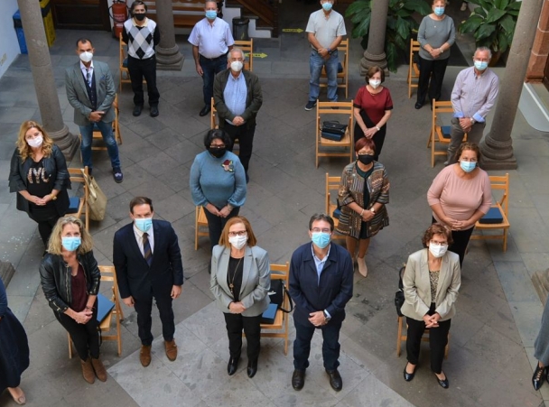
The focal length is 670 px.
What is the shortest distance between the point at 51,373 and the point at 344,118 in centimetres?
589

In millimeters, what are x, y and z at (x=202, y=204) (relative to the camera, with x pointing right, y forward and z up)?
(-738, 6917, -9)

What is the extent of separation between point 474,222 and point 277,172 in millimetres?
3137

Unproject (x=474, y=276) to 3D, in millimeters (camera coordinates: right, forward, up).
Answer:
(2216, 7472, -810)

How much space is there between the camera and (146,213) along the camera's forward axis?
5587 mm

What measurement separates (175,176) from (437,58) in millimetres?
4311

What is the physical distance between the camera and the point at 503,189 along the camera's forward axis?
872 centimetres

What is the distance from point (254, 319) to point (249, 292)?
0.35 meters

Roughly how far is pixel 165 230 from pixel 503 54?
28.2 ft

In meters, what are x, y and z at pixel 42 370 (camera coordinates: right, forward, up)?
(-2.17, 6.28, -1.56)

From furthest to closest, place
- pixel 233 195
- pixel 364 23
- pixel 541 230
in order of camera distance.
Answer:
pixel 364 23 > pixel 541 230 > pixel 233 195

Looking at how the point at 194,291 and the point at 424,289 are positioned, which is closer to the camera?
the point at 424,289

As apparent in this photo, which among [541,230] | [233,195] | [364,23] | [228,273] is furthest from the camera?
[364,23]

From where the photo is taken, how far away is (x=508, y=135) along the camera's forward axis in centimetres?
914

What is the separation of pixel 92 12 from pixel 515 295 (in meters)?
9.54

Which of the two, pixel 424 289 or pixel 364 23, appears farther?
pixel 364 23

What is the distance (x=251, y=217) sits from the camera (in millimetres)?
8287

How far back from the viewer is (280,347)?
6.56m

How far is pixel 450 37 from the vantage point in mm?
9957

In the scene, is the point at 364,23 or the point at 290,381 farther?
the point at 364,23

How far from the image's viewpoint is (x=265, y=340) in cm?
663

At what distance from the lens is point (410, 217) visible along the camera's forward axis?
27.4 feet

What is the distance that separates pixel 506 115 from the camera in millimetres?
8865
